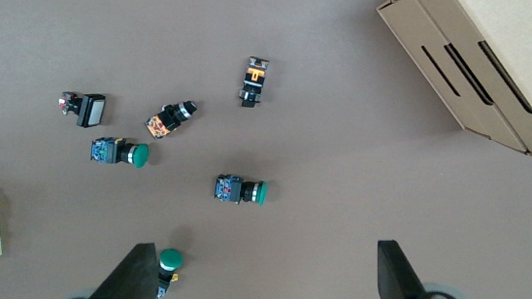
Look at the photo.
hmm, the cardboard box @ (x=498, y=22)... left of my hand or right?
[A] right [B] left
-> [A]
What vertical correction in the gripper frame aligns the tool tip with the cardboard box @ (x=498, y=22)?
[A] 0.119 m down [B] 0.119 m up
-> [B]
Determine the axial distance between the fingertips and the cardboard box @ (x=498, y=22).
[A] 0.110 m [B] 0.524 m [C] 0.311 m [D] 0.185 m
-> [D]
